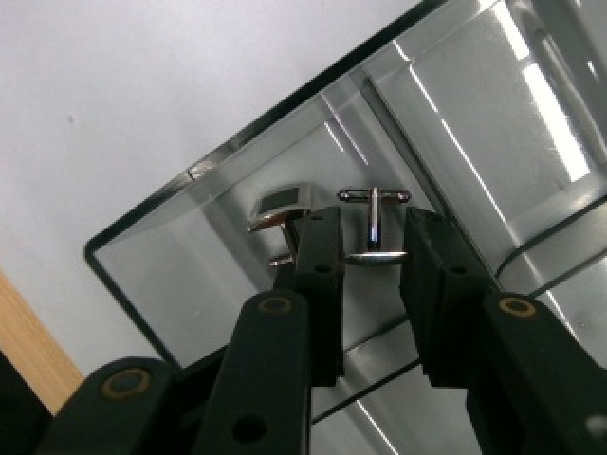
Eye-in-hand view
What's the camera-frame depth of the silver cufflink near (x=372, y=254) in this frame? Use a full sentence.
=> From where the picture was taken, the silver cufflink near (x=372, y=254) is about 0.091m away.
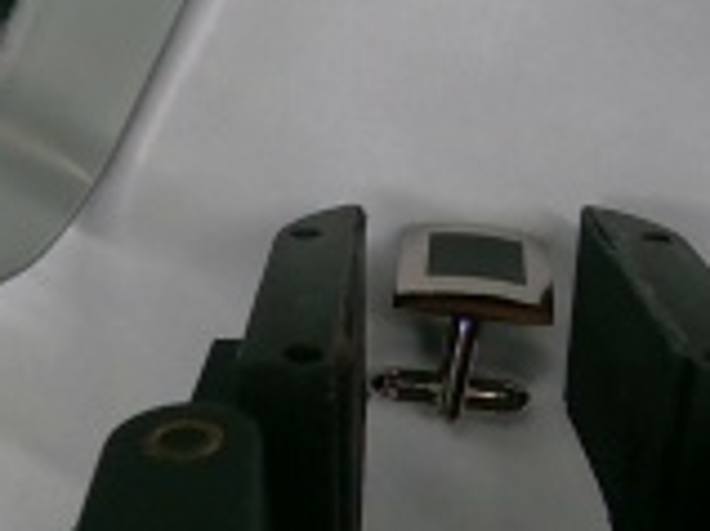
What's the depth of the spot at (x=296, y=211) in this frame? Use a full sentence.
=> From where the picture was taken, the spot at (x=296, y=211) is about 0.111m away.
